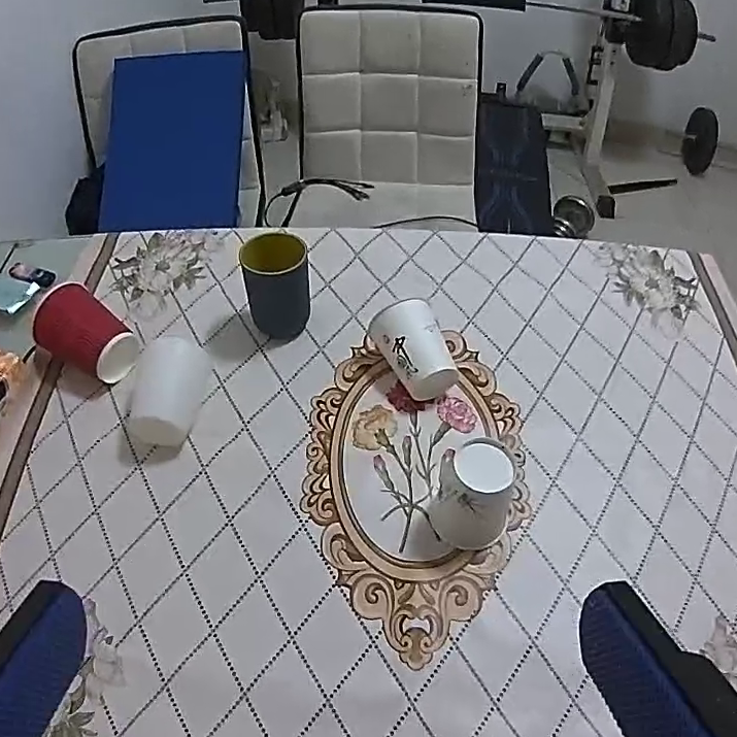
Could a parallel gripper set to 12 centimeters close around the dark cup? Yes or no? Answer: Yes.
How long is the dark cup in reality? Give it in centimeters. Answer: 12.6 centimeters or so.
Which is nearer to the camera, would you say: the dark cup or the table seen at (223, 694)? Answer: The closer one is the table.
